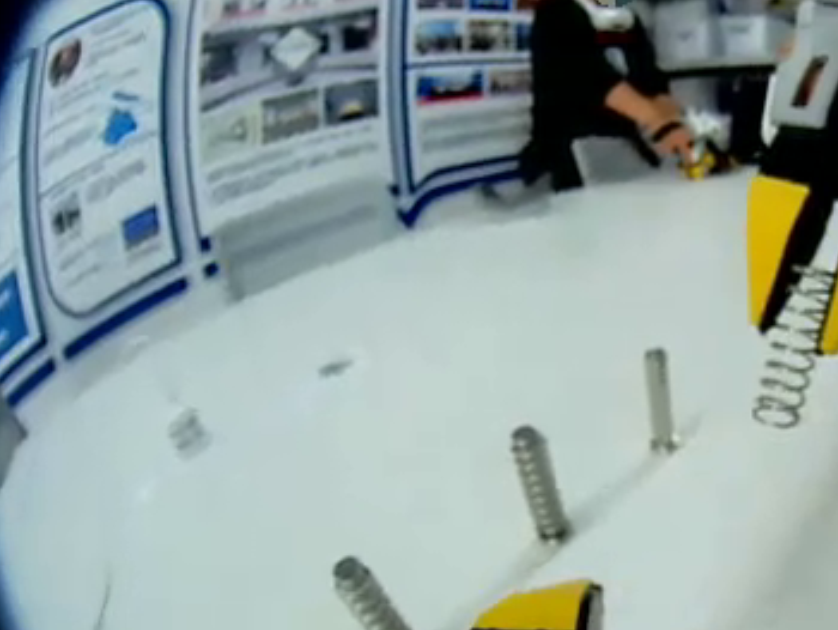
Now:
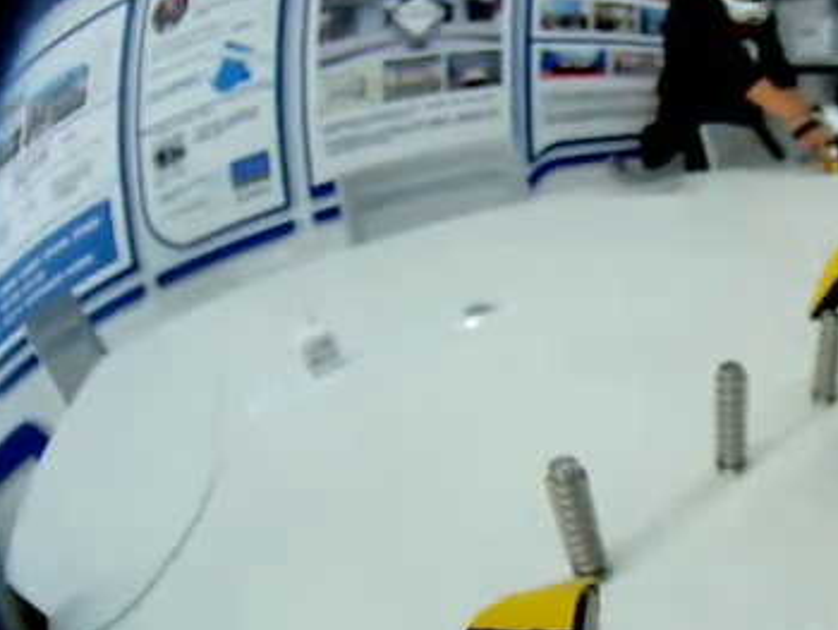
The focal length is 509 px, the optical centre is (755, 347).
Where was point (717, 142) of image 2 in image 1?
[590, 157]
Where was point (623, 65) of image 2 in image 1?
[500, 85]
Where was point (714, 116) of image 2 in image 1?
[587, 129]
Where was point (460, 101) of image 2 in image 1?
[339, 136]
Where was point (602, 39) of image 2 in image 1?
[477, 59]
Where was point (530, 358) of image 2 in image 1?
[377, 418]
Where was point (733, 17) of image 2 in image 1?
[597, 26]
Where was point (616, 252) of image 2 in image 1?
[475, 287]
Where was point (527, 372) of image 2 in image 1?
[373, 435]
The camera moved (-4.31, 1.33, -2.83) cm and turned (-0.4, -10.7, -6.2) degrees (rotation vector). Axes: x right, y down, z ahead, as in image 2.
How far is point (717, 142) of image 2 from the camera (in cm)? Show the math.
Match in image 1: (590, 157)
Lens distortion: too large to triangulate
Depth ≈ 146.5 cm
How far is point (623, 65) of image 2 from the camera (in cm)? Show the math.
Match in image 1: (500, 85)
Lens distortion: too large to triangulate
Depth ≈ 223.4 cm
